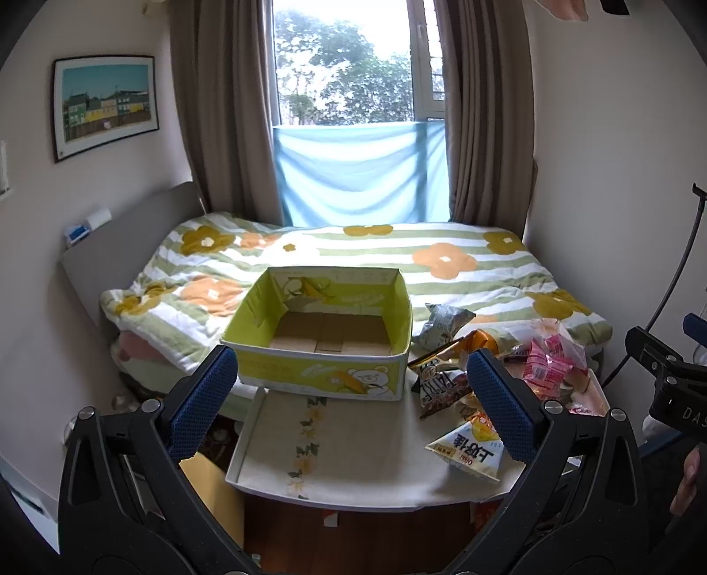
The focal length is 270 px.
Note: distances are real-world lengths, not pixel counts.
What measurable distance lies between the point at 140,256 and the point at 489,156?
6.284 feet

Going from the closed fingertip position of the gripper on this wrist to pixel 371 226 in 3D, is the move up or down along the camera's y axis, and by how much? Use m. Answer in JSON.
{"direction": "up", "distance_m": 0.276}

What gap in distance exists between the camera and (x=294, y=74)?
4.405 ft

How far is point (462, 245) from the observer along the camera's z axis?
1.244 metres

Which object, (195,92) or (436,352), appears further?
(195,92)

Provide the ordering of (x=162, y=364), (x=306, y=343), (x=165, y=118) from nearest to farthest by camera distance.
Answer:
(x=306, y=343) → (x=162, y=364) → (x=165, y=118)

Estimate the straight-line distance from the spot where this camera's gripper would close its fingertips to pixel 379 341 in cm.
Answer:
43.1

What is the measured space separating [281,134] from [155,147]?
0.808 m

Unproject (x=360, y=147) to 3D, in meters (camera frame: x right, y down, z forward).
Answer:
(0.039, -0.751, 1.534)

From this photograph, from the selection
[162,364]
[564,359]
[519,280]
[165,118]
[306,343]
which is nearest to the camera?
[564,359]

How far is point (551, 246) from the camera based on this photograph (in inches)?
45.49

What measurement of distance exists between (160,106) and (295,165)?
100.5 centimetres

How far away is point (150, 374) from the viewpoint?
2.572 feet

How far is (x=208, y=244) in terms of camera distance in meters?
1.260

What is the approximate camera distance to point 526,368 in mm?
383

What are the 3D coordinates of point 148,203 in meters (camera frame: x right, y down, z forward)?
(-1.101, -0.363, 1.115)

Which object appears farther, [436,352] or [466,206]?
[466,206]

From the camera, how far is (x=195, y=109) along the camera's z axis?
1237 mm

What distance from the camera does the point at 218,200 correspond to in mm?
1567

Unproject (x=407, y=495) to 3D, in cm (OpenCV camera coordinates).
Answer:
(7.3, 30.6, 27.2)

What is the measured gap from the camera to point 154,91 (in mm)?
1010

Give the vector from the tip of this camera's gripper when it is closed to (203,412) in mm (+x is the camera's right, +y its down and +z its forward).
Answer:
(-53, 15, -55)

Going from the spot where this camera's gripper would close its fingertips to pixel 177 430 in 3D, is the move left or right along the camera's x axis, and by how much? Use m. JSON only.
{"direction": "left", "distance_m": 0.054}

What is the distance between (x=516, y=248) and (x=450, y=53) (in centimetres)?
108.9

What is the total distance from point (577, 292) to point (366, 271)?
105.8 centimetres

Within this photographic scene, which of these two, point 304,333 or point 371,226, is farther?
point 371,226

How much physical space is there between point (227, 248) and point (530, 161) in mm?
1721
